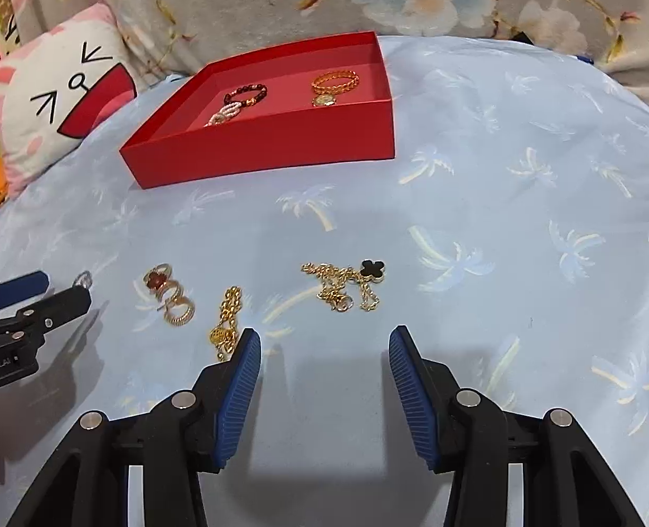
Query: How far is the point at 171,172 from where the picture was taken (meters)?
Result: I'd say 0.260 m.
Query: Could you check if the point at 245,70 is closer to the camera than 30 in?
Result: Yep
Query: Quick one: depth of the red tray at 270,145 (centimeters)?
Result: The camera is 23.4 cm from the red tray at 270,145.
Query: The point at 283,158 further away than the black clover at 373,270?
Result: Yep
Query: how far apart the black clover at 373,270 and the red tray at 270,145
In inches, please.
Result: My estimate is 5.2 in.
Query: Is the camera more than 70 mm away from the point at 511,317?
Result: Yep
